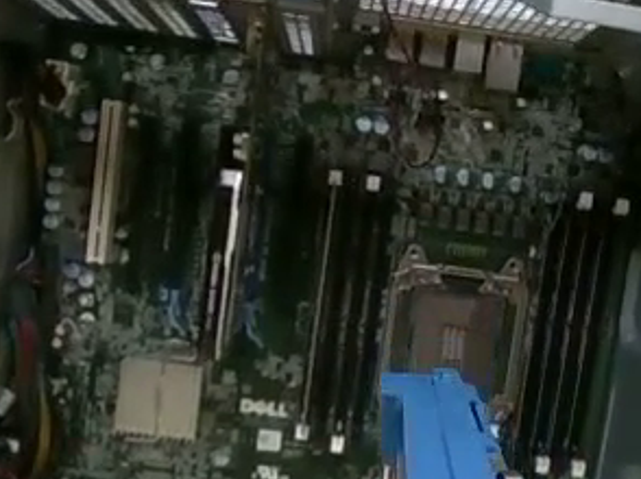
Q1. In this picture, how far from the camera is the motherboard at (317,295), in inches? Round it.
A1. roughly 19 in

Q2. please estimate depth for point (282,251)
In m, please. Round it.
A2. roughly 0.48 m

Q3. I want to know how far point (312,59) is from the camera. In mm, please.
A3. roughly 484 mm

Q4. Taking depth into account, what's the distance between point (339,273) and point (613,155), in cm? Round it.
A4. roughly 17 cm

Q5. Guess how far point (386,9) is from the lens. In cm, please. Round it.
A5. roughly 39 cm

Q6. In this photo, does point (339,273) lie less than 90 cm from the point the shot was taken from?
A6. yep

